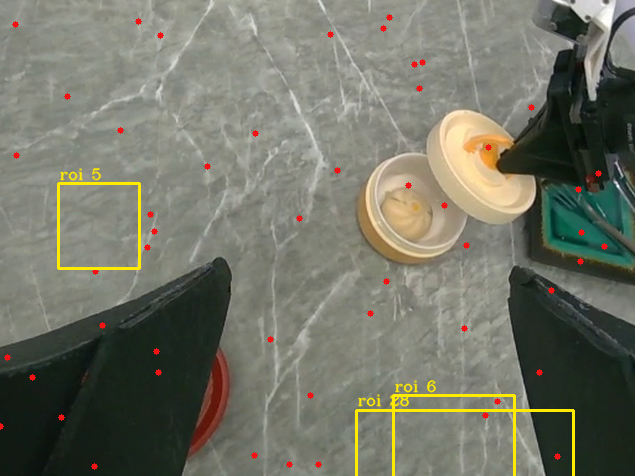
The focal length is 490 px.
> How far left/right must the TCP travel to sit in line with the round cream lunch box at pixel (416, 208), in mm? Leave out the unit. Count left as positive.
-32
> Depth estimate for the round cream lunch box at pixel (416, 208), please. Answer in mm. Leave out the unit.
517
